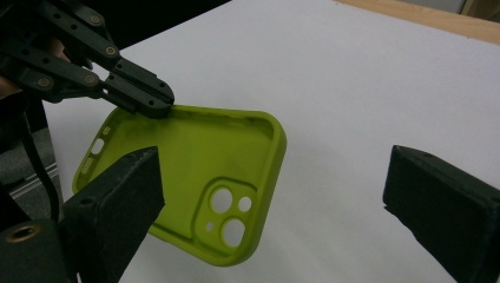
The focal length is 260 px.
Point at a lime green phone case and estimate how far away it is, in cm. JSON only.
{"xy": [221, 145], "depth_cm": 14.4}
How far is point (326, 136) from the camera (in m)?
0.26
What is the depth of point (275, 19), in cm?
45.6
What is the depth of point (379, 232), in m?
0.19
